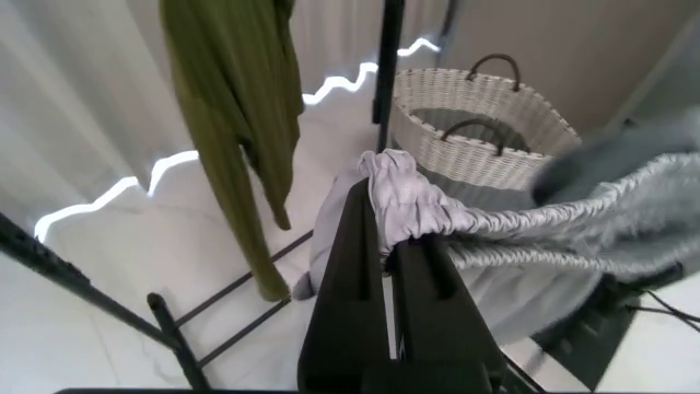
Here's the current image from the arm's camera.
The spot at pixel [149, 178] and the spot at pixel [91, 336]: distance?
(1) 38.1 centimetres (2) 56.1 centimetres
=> (2) 56.1 centimetres
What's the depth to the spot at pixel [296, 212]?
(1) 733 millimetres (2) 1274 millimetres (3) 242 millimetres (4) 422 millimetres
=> (2) 1274 millimetres
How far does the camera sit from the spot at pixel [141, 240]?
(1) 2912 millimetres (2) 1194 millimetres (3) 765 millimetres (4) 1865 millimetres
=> (2) 1194 millimetres
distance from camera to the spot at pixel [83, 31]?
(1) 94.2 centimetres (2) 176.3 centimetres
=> (1) 94.2 centimetres
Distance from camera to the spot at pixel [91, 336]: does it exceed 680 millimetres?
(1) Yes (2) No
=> (1) Yes
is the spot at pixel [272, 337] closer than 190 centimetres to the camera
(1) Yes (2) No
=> (1) Yes
